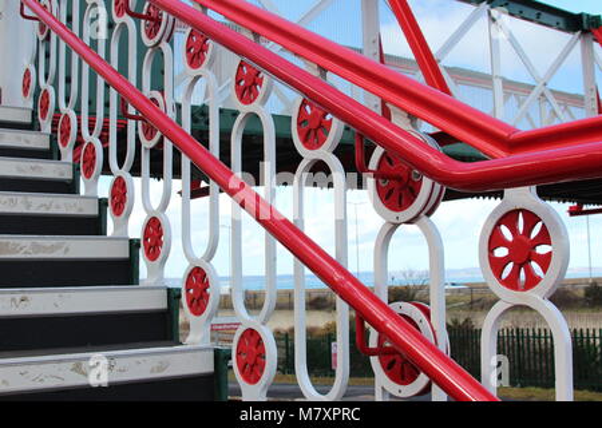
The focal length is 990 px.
[INFO] depth at the white metal baluster seen at [201, 268]: 2.8 m
[INFO] distance from camera to the red spoked wheel ornament seen at [399, 363]: 2.1 m
[INFO] shallower of point [351, 66] and point [63, 329]: point [351, 66]
[INFO] distance from the red spoked wheel ornament seen at [399, 363] to the white metal baluster seen at [201, 268]: 0.9 m
